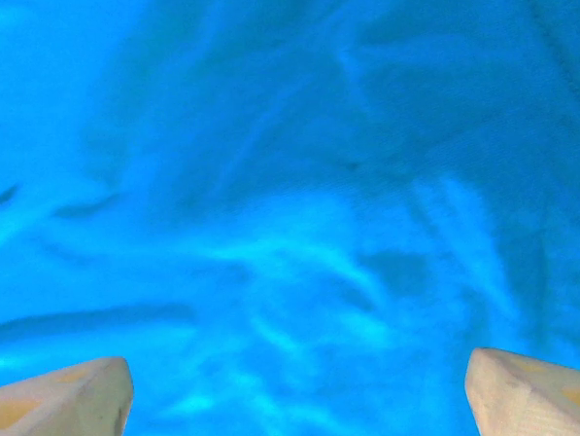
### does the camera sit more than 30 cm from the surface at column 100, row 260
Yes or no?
no

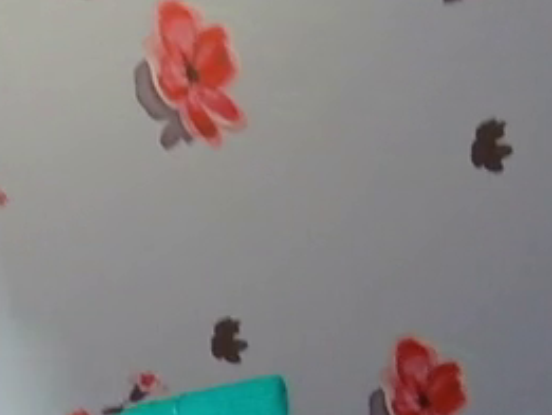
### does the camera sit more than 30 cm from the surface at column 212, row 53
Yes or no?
yes

